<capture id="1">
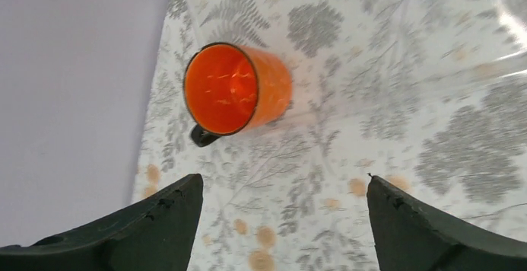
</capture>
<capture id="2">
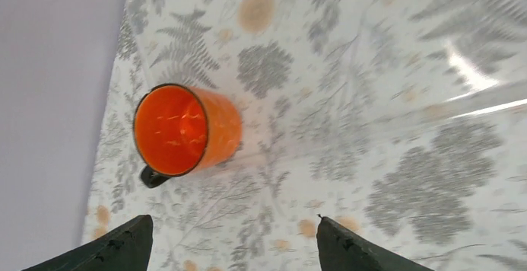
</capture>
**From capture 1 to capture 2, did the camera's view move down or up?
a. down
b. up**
b.

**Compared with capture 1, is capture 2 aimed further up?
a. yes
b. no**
a.

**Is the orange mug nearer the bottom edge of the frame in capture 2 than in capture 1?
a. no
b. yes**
b.

